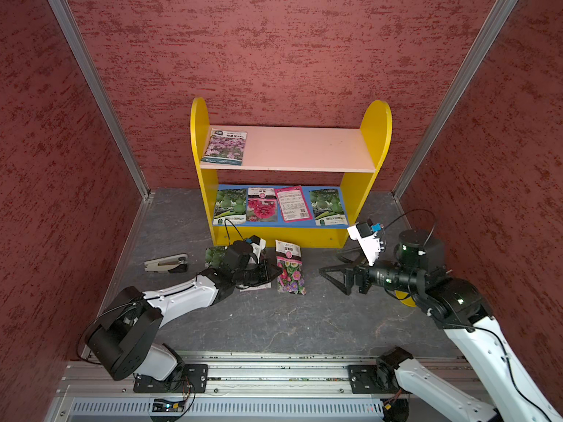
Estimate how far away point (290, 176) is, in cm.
120.3
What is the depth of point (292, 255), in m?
0.892
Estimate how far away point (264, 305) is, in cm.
89.8
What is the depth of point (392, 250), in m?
0.540
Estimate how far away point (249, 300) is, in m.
0.908
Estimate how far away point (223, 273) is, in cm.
68.8
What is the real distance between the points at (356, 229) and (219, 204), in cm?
56.6
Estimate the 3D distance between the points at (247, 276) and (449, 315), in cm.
45.4
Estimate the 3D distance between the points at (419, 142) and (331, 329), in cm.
80.7
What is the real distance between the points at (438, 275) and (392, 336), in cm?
46.8
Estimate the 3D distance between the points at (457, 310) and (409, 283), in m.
0.090
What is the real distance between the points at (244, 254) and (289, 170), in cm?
27.3
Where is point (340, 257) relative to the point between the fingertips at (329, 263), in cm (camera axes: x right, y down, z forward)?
3.5, -0.8, 3.0
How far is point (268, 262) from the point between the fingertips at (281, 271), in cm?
9.7
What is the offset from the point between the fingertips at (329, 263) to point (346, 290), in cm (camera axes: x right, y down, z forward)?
1.2, 4.0, -8.9
